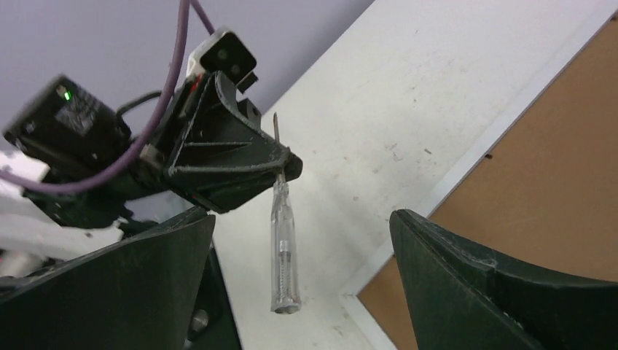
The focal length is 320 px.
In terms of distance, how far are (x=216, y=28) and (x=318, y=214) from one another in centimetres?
43.1

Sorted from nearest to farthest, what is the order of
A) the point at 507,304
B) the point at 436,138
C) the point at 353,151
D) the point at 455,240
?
the point at 507,304, the point at 455,240, the point at 436,138, the point at 353,151

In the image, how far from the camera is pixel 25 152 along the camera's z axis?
0.232m

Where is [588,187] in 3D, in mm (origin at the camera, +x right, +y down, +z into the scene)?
(233, 10, 258)

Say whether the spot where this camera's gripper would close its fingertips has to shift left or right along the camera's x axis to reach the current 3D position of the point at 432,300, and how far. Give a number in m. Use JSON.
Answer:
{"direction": "right", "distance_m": 0.044}

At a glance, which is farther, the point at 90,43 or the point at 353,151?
the point at 90,43

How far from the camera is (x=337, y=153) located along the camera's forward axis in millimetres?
495

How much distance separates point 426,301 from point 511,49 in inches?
16.64

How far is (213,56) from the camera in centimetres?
27.5

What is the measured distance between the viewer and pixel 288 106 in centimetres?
66.5

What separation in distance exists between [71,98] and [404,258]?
252 millimetres

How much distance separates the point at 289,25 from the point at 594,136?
0.570m

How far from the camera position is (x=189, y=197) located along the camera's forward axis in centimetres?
23.0

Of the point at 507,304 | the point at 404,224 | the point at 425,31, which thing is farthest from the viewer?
the point at 425,31

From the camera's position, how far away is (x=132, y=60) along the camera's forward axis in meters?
0.592

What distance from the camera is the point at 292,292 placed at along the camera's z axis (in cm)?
13.9

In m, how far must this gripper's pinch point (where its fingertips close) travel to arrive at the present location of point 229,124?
0.107

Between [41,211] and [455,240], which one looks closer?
[455,240]

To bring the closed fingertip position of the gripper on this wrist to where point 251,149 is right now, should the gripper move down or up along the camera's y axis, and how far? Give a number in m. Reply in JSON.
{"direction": "up", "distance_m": 0.034}

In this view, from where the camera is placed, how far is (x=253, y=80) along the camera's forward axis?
0.313 meters

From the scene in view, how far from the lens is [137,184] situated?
26.6cm

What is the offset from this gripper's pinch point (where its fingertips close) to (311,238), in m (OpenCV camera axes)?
(0.010, 0.069, 0.286)

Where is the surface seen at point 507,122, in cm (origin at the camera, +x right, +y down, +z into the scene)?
(21.2, -5.5, 33.1)

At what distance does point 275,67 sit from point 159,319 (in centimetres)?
67.5

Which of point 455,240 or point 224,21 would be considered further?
point 224,21

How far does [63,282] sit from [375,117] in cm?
46.8

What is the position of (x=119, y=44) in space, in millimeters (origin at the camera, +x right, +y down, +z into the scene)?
(-342, -238, 571)
